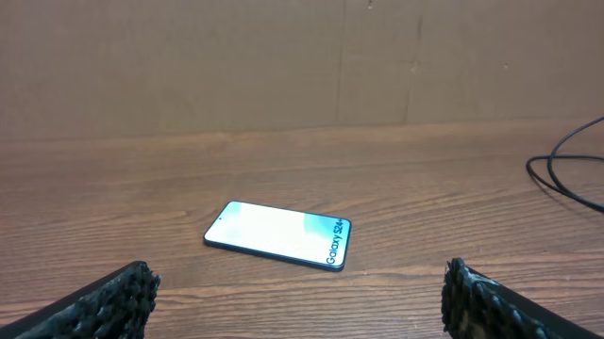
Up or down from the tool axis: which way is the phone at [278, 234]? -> down
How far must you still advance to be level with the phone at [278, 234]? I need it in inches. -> 8.1
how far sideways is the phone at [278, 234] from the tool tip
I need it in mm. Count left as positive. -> +27
